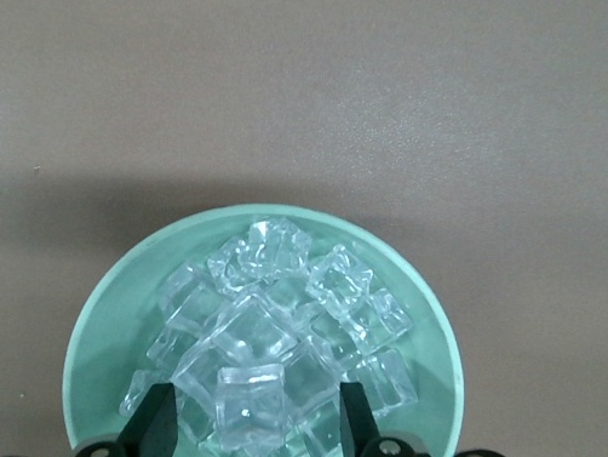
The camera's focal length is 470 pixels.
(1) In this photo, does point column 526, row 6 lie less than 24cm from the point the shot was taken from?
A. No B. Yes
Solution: B
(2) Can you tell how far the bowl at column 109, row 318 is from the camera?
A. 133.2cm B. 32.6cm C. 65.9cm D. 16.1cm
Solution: D
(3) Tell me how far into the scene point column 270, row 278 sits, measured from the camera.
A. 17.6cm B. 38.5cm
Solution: A
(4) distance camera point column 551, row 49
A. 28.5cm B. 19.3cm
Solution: B
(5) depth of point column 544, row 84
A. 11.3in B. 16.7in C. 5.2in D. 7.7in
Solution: D
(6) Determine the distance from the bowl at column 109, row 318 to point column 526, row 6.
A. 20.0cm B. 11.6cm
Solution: A
